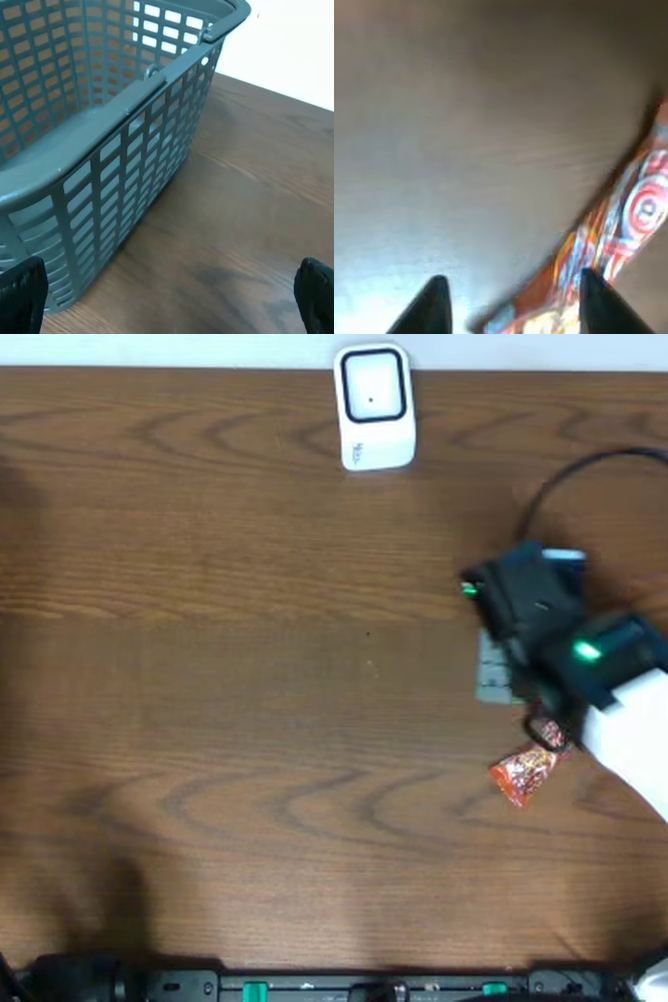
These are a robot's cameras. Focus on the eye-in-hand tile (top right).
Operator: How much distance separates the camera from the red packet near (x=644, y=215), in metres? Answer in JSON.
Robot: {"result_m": 0.246}
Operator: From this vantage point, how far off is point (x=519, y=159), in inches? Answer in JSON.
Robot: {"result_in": 9.5}
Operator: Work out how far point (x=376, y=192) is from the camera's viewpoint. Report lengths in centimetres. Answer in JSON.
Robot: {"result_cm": 23.5}
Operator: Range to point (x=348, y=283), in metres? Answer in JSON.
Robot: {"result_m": 0.237}
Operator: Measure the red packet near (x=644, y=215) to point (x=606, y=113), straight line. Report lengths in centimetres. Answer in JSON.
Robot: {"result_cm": 6.1}
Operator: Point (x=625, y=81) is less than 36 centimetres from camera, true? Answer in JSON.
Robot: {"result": true}
